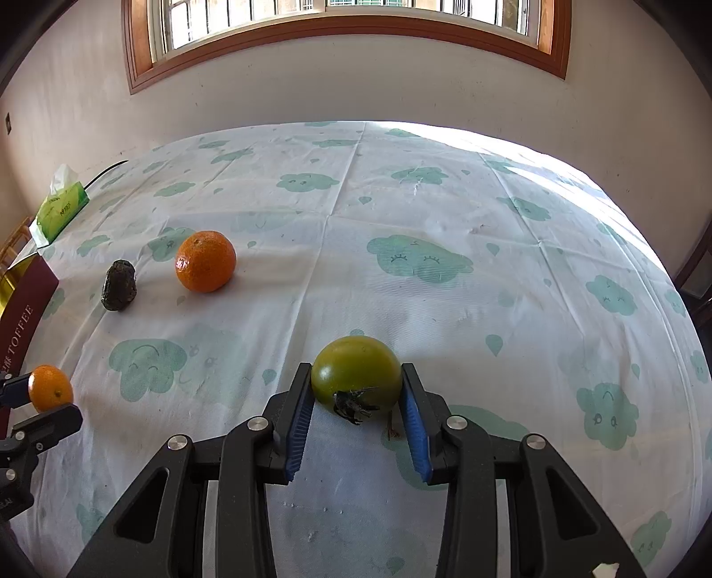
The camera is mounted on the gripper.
### If the dark wrinkled fruit at <119, 286> is ranked as less distant from the camera than the green tomato at <357, 380>, is that ranking correct or wrong?
wrong

### From the camera's viewpoint, on which side of the green tomato at <357, 380> is the dark wrinkled fruit at <119, 286> not located: left or right?
right

### Suppose the dark wrinkled fruit at <119, 286> gets towed away from the green tomato at <357, 380>. Which side of the dark wrinkled fruit at <119, 286> is at the front, left or right?
left

### Sorting the green tomato at <357, 380> and the dark wrinkled fruit at <119, 286> by pixel row counted from the top, smallest first, which ends up first in the list: the dark wrinkled fruit at <119, 286> or the green tomato at <357, 380>?
the dark wrinkled fruit

### Viewing this photo on a small screen that starts at the top and scrolls down, which of the green tomato at <357, 380> or the dark wrinkled fruit at <119, 286> comes into view first?
the dark wrinkled fruit

